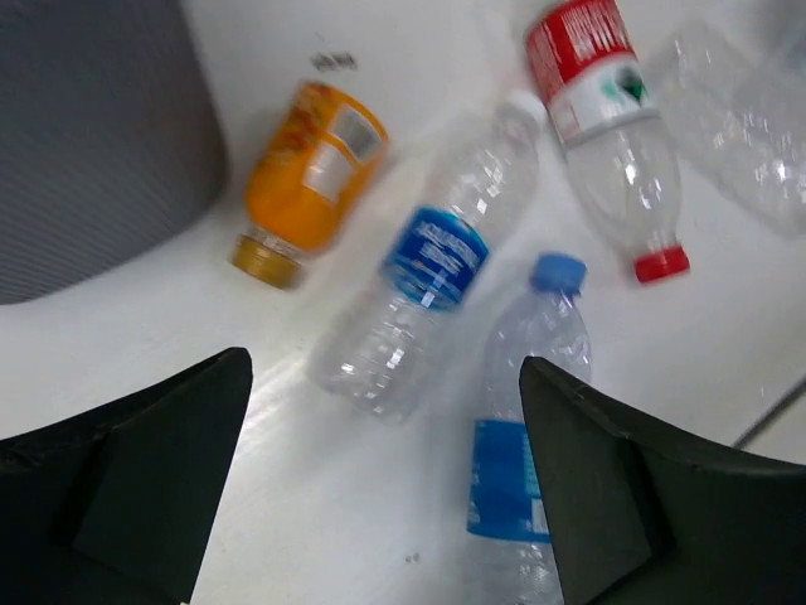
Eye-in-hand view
(1) whats the distance gripper tips -> the red-label bottle at pixel (605,126)
Solution: Distance is 237 mm.
(2) The orange bottle at pixel (309,177) right of the gripper?
Solution: No.
(3) Determine if the end effector, advanced 200 mm along its pointing direction, would still be short of the orange bottle at pixel (309,177).
Solution: No.
